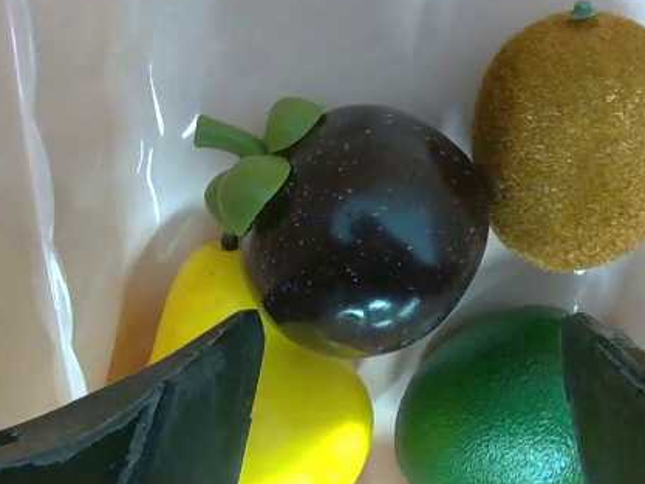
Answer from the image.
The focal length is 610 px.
Point to a yellow fruit. Don't guess: give "skip" if it isn't shown.
Answer: (293, 436)
How far are you from the green fruit at (501, 413)? Measure from the fingertips. (Unit: millimetres)
Don't guess: give "skip" if it isn't shown.
Answer: About 51 millimeters.
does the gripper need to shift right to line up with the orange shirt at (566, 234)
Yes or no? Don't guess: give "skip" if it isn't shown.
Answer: skip
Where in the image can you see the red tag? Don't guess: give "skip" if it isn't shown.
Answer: skip
Point to the brown fuzzy fruit. Don't guess: give "skip" if it isn't shown.
Answer: (582, 138)
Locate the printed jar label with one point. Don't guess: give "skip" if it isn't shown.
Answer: skip
How far must the jaws travel forward to reach the level of the dark purple fruit at (365, 232) in millimetres? Don't guess: give "skip" if it isn't shown.
Answer: That'd be 9 millimeters.
